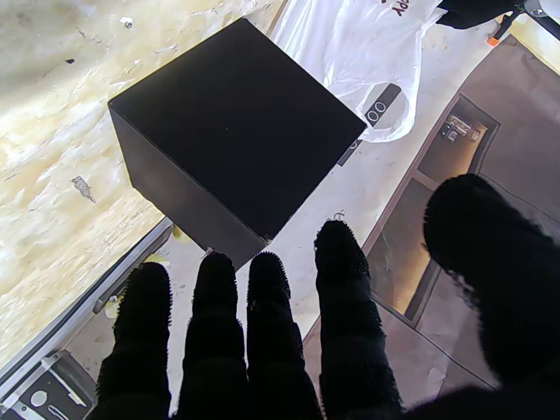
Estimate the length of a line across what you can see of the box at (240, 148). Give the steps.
Actual span ≈ 14.4 cm
Edge pixels: (154, 72), (303, 203)
Apparent span = √((303 - 154)² + (203 - 72)²) = 198 px
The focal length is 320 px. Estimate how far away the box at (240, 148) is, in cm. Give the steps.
Depth = focal length · actual span / apparent span = 320 · 14.4 / 198 = 23.3 cm
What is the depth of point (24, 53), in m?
0.147
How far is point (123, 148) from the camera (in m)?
0.265
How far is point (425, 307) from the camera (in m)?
0.598
